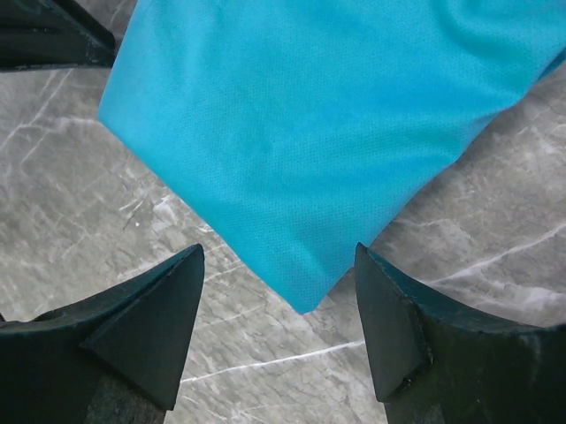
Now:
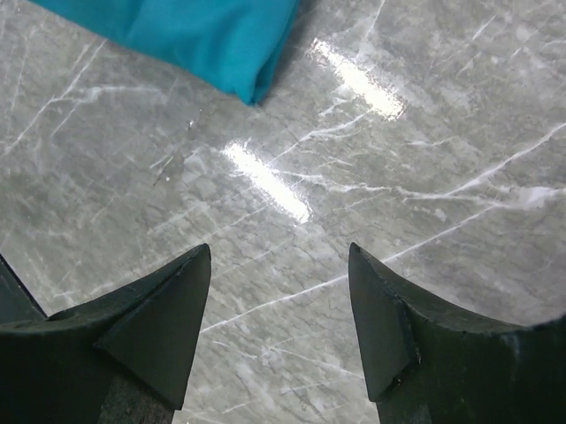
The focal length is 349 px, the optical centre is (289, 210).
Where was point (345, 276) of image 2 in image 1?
[319, 352]
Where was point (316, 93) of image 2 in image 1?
hidden
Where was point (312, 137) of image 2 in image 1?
hidden
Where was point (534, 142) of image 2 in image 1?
[537, 237]
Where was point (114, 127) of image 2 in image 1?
[83, 162]
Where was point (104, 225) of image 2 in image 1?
[75, 263]
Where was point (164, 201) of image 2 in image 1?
[134, 247]
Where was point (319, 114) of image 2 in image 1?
hidden
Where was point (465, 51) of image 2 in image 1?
hidden
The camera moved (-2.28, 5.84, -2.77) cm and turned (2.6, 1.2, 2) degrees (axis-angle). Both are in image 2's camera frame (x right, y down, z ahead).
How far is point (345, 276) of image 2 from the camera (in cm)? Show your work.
Match in image 1: (319, 352)
Lens distortion: small
Corrected for the turn = (319, 352) rotated by (-2.6, -1.2, -2) degrees = (317, 370)
Parallax in y = 370 - 276 = 94 px
Pixels from centre = 370 - 210 = 160 px
Depth = (focal length * move down - pixels from centre * move ahead) / parallax = (349 * 5.84 - 160 * (-2.77)) / 94 = (2038.16 - (-443.2)) / 94 = 2481.36 / 94 = 26.4 cm
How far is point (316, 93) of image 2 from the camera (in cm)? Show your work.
Match in image 1: hidden, so can't triangulate
Estimated depth ≈ 25.5 cm
